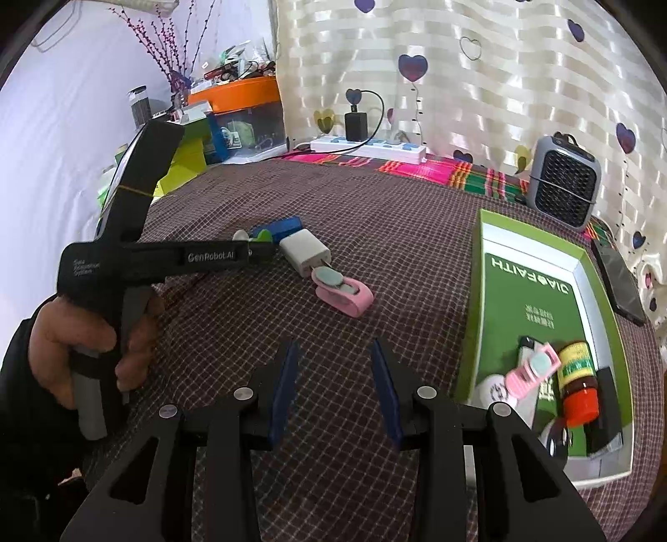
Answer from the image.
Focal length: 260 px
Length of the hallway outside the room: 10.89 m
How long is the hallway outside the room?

10.89 m

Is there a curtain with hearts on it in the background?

Yes, a pale curtain with hearts on it hangs behind the table.

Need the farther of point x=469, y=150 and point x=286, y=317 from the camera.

Point x=469, y=150.

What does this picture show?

A hand holds a black gripper device over a table with a dark checked cloth, where small items lie in the middle, a box of odds and ends sits on the right, and a heart-patterned curtain hangs behind.

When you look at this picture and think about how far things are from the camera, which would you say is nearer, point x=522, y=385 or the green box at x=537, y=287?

Point x=522, y=385.

